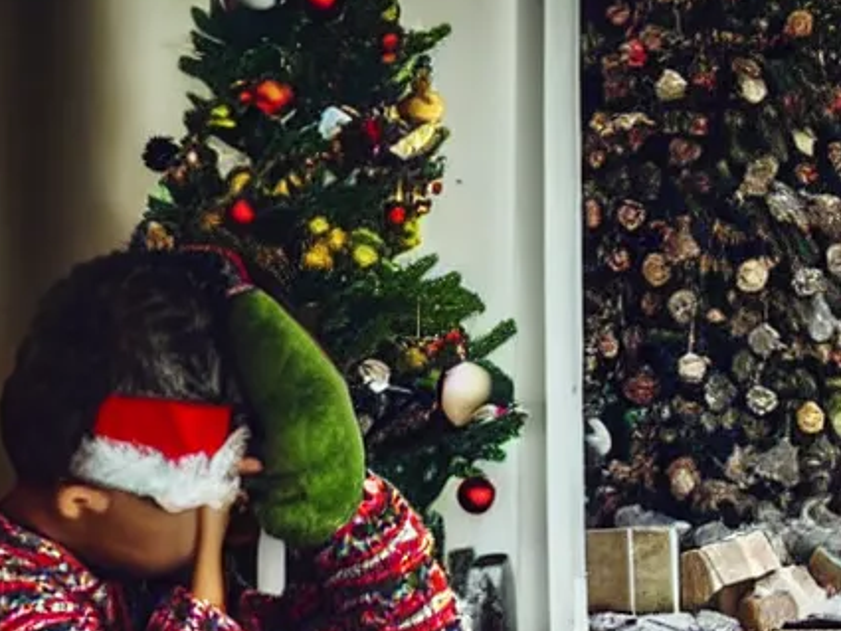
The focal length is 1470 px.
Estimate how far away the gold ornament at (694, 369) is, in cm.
336.9
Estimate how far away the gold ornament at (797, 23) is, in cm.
332.2
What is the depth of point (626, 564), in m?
3.24
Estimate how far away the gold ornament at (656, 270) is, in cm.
335.9
